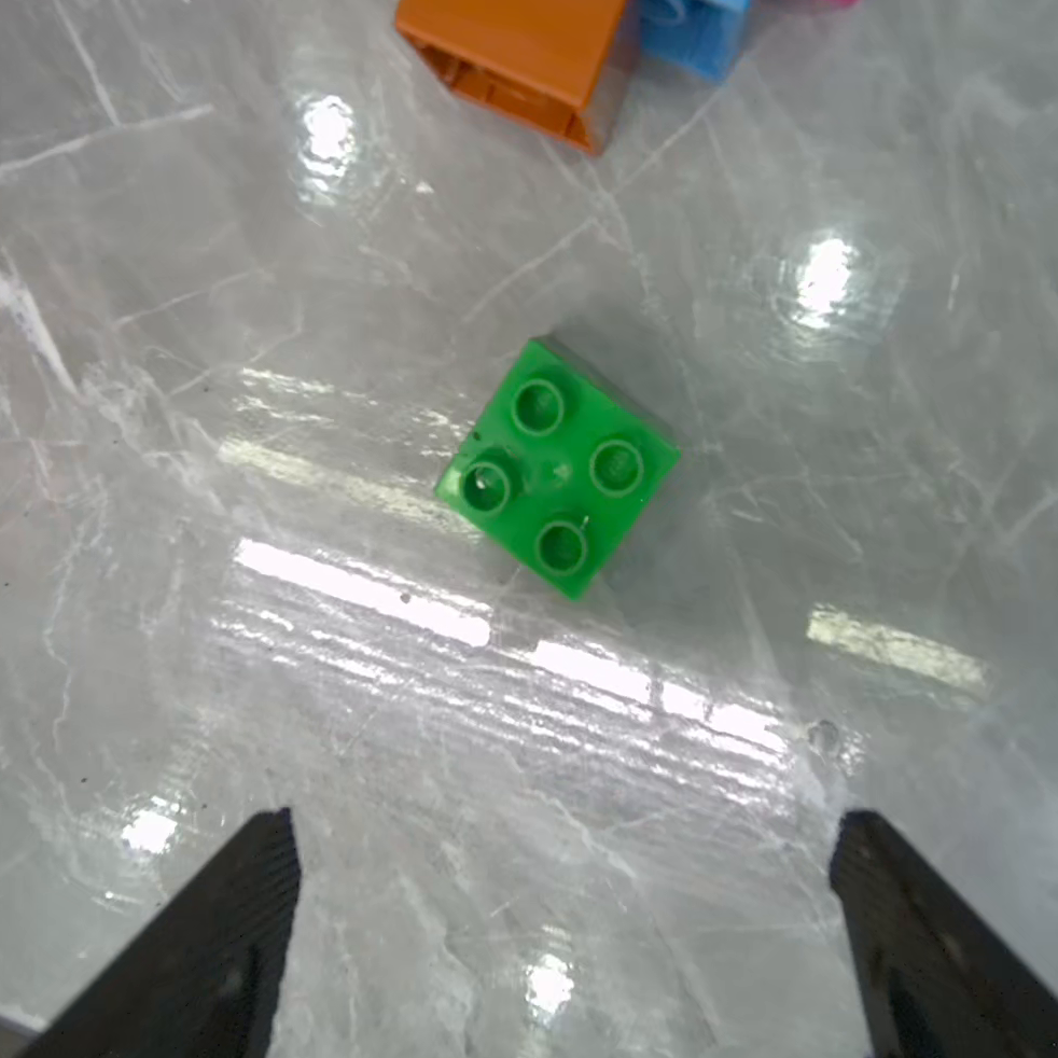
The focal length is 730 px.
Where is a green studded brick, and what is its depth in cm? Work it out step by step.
Pixel: (555, 470)
Opposite edges: (500, 544), (612, 392)
Size in the image = sqrt((612 - 500)**2 + (544 - 392)**2) = 189 px
Actual size ~ 3.2 cm
Depth = focal length * actual size / size in the image = 730 * 3.2 / 189 = 12.4 cm
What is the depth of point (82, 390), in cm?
15.5
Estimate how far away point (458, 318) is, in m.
0.144
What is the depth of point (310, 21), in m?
0.140
